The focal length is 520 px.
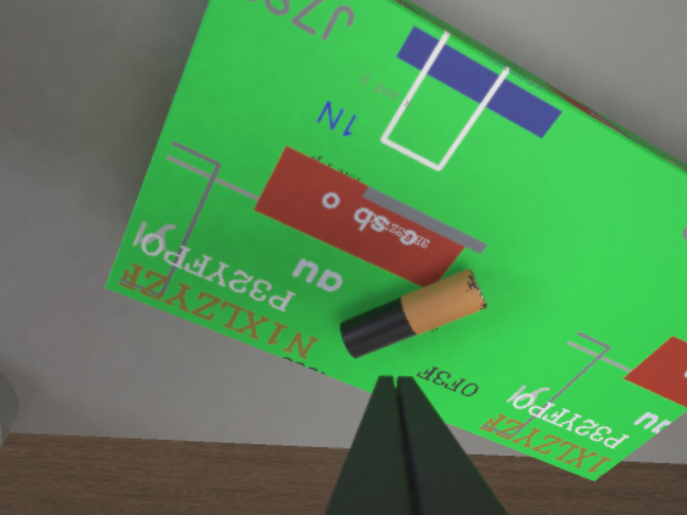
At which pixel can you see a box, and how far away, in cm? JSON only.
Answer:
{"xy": [424, 182], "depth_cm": 16.4}

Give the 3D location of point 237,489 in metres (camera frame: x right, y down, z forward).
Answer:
(-0.326, 0.714, 1.614)

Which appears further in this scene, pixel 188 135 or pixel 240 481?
pixel 240 481

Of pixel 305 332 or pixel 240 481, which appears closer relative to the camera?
pixel 305 332

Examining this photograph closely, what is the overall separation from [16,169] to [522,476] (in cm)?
165.5

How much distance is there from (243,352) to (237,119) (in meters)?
0.14

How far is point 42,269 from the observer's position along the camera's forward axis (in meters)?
0.23

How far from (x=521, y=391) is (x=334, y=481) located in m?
1.51

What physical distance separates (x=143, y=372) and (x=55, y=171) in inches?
4.53

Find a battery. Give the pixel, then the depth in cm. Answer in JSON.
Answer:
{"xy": [412, 314], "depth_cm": 17.6}

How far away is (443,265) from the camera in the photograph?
0.18m

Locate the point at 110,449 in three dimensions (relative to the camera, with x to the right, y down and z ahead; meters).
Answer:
(-0.681, 0.559, 1.512)

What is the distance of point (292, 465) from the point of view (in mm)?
1546

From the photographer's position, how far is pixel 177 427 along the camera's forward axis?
0.29 meters

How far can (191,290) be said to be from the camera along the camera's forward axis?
0.19 m

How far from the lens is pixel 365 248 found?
0.581 feet

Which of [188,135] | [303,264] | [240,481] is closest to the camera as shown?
[188,135]

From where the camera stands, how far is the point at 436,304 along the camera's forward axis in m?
0.17

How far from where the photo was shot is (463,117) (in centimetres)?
15.2
